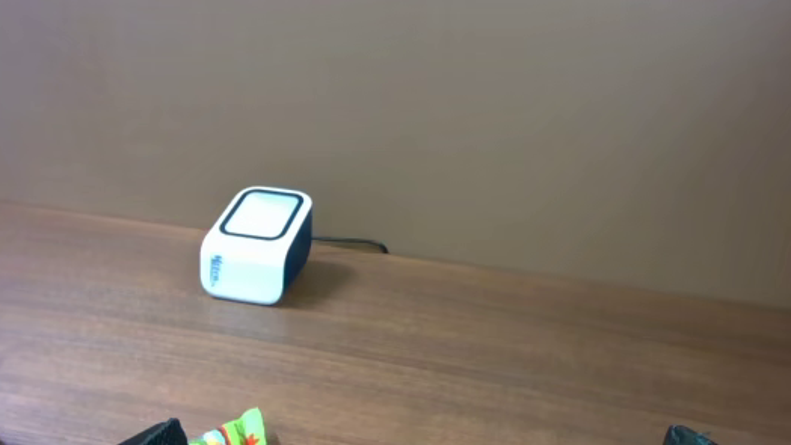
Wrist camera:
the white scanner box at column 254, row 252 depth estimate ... 0.485 metres.
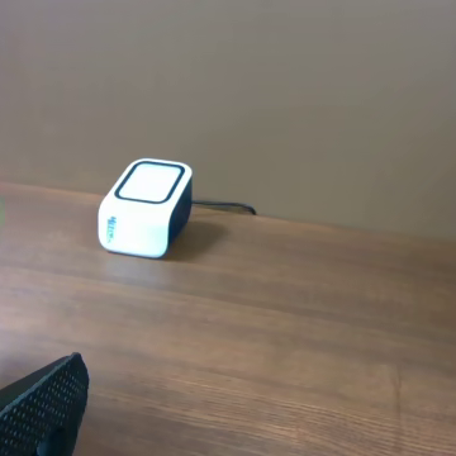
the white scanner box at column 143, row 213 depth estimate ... 0.485 metres.
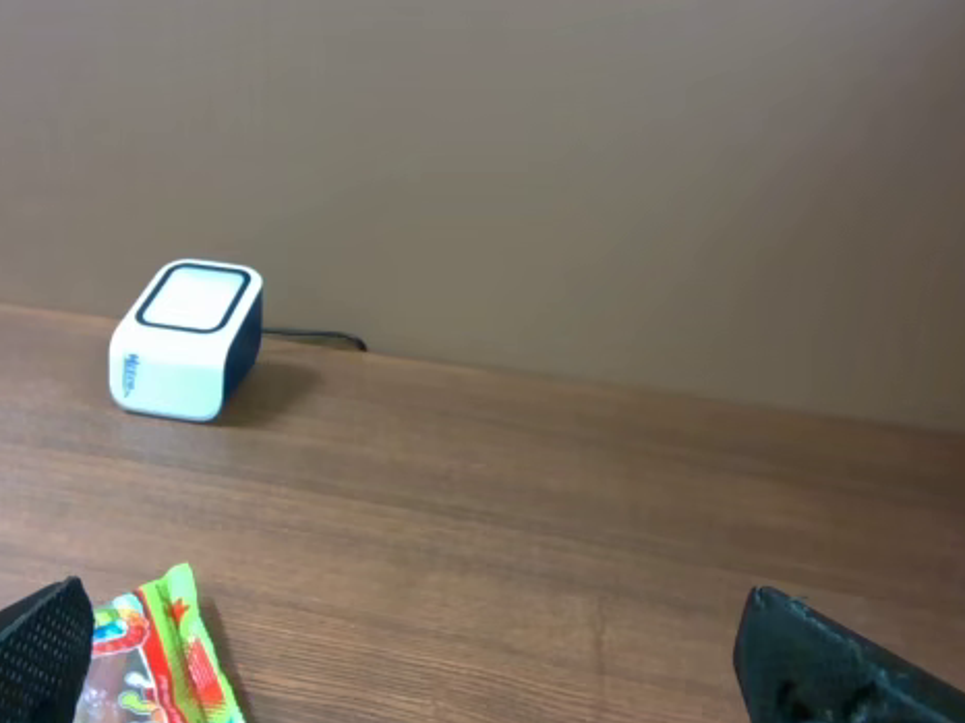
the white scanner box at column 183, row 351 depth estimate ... 0.485 metres.
